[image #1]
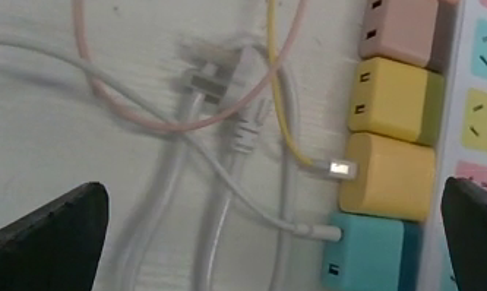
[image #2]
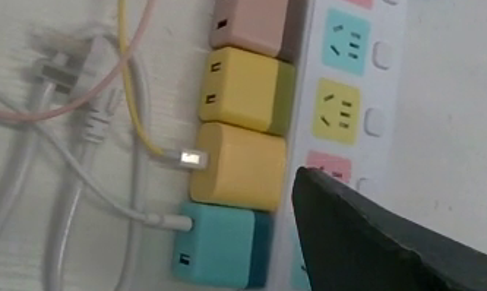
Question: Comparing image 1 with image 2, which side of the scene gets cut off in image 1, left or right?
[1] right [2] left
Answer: [1] right

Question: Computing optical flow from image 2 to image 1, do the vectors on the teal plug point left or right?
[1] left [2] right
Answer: [2] right

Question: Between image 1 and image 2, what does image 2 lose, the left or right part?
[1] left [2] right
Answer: [1] left

